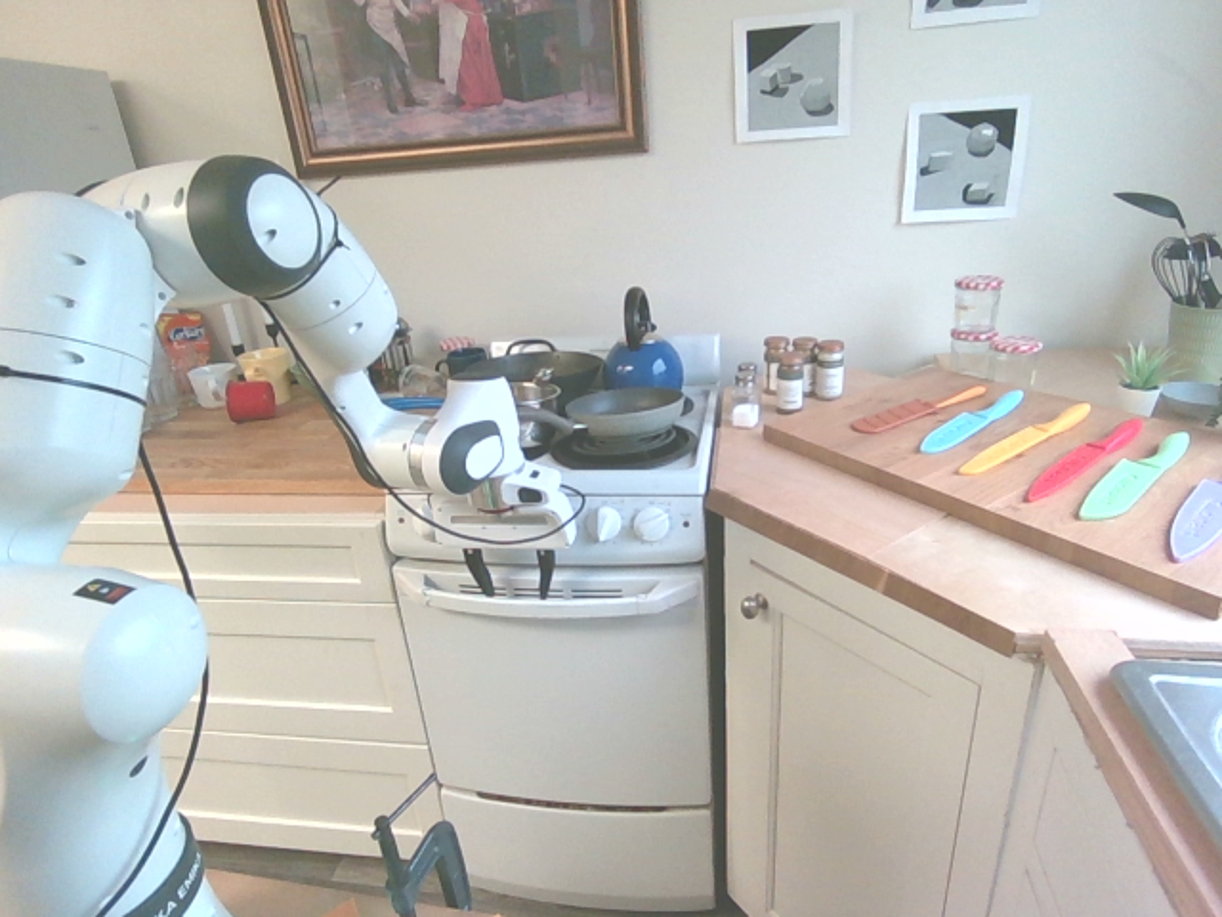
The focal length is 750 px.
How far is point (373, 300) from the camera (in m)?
0.71
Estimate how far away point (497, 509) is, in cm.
101.6
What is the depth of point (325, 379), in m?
0.80
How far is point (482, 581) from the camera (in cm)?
110.1
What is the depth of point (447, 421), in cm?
89.7
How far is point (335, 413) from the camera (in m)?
0.87
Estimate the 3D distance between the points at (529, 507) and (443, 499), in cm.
13.0
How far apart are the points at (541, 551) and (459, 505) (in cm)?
13.1
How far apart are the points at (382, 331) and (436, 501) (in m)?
0.37
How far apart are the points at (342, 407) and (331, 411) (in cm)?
1.9
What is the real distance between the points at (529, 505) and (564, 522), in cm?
5.2
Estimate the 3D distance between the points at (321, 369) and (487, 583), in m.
0.45
